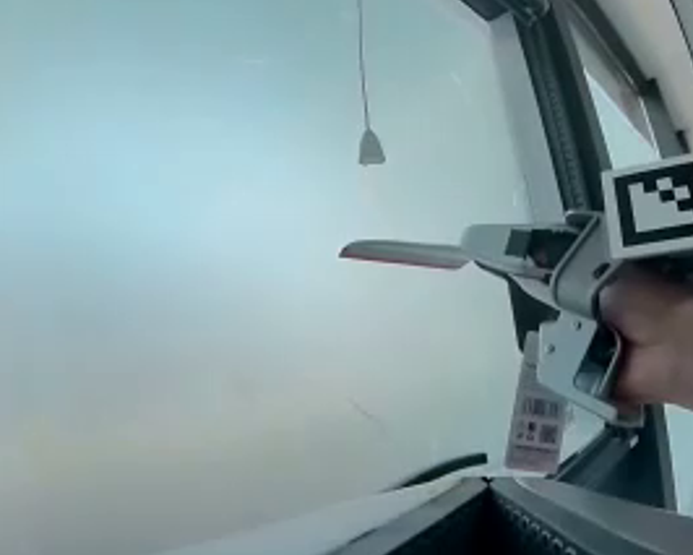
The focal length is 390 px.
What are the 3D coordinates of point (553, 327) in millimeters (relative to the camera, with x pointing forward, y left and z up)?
(218, -126, -31)

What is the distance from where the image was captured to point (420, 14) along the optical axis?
524 mm

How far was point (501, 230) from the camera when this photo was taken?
10.38 inches

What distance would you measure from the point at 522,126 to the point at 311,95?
397 millimetres

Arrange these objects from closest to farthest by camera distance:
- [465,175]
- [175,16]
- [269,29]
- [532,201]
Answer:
1. [175,16]
2. [269,29]
3. [465,175]
4. [532,201]

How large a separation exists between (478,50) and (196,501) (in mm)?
718

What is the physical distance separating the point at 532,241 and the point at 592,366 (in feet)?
0.30

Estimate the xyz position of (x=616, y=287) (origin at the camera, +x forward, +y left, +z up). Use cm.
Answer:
(18.3, -14.8, -0.6)

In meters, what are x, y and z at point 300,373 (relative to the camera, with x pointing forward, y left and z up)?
(0.309, 0.037, -0.074)

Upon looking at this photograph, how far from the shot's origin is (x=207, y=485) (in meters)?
0.25

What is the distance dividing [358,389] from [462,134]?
37.7cm

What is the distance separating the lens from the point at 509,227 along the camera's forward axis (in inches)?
10.18

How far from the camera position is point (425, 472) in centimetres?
34.1

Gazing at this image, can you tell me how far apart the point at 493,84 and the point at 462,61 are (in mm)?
83

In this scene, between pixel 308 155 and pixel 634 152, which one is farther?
pixel 634 152

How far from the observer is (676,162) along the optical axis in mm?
170

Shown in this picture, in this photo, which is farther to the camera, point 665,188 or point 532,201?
point 532,201

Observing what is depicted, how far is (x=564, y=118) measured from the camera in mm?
547

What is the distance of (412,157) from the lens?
442 mm

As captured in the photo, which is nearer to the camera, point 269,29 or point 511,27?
point 269,29

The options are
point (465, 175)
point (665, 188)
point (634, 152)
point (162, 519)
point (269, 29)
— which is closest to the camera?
point (665, 188)

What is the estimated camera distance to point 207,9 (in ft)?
1.08

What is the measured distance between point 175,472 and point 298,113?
305mm
